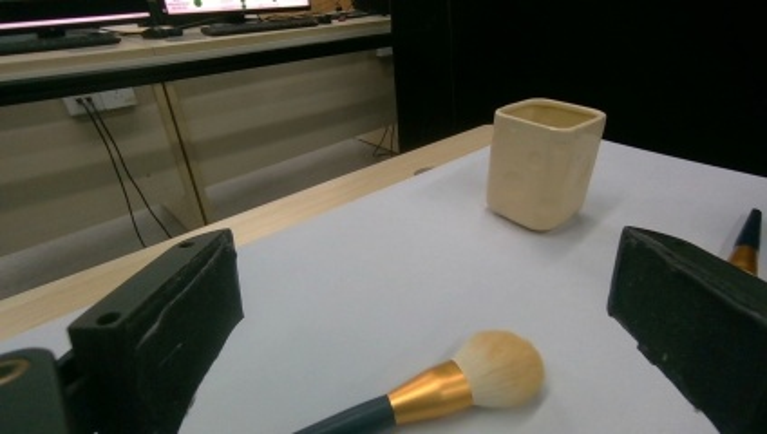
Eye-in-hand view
Sliding the cup straight sideways out of the frame, which way is the longer trip, right or left? left
A robot must accept the correct claim about distance to the camera. Which does it accept: the copper ferrule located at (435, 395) is nearer or the cup is nearer? the copper ferrule is nearer
If the copper ferrule were perfectly sharp in this shot, would any blur on the cup come from it being behind the focus or in front of the focus? behind the focus
To get the cup out of the picture by the shortest sideways route, do I slide it left or right? right
